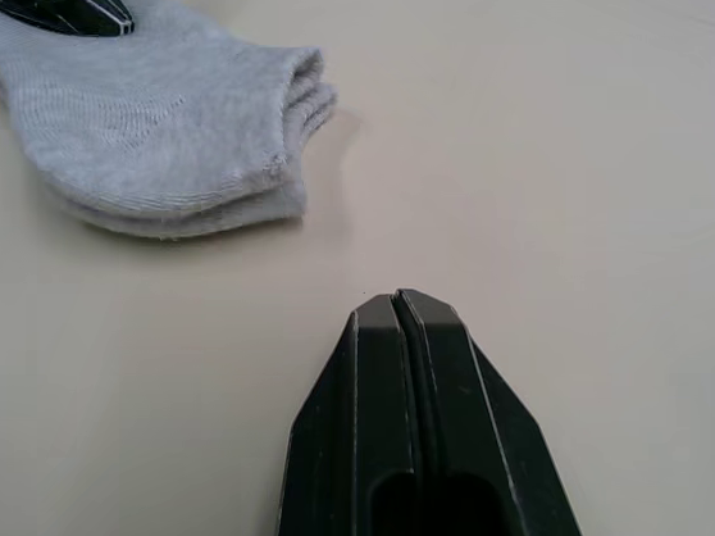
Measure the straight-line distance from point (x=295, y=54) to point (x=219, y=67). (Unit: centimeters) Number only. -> 2.6
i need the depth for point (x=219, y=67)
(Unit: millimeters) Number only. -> 148
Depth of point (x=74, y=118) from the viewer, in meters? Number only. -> 0.132
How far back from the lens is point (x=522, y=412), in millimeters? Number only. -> 63
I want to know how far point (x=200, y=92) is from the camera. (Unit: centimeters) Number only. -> 14.5
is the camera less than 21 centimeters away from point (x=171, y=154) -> yes
